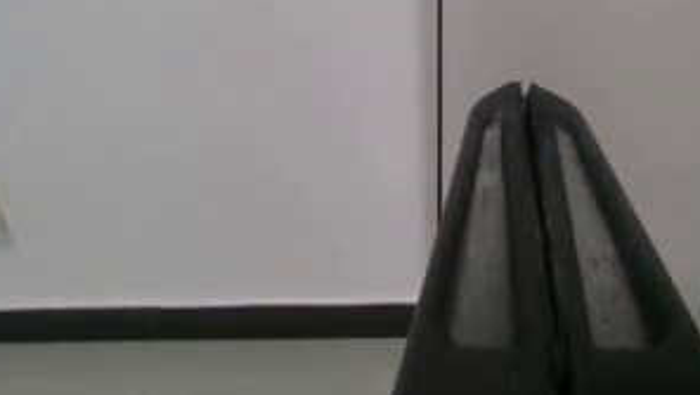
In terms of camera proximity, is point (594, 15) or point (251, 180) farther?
point (251, 180)

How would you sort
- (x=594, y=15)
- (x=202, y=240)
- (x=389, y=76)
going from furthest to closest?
1. (x=202, y=240)
2. (x=389, y=76)
3. (x=594, y=15)

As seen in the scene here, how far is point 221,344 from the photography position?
107.7 centimetres

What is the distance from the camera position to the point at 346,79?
0.790 meters

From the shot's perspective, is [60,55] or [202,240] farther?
[202,240]

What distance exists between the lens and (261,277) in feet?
3.290

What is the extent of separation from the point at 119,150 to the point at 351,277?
316 millimetres

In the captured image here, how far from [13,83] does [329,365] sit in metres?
0.503

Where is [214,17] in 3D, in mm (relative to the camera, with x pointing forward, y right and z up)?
(752, -127, 171)

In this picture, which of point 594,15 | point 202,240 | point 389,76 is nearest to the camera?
point 594,15

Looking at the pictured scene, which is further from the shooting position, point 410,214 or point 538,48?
point 410,214

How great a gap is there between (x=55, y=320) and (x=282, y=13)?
554mm

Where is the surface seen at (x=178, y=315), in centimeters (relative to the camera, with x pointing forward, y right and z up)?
(104.7, -21.5, -15.0)

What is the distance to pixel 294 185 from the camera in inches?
35.24

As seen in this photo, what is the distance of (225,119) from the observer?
83.4 cm

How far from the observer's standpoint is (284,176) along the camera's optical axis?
884mm

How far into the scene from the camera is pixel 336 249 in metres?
0.963

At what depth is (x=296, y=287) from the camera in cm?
101.4

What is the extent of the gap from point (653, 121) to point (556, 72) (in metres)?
0.083

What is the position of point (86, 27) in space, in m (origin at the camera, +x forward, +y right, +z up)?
(0.770, -0.248, 0.163)

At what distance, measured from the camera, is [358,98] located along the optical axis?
2.643ft

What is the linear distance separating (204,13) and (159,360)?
50.8 cm

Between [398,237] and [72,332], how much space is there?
17.81 inches
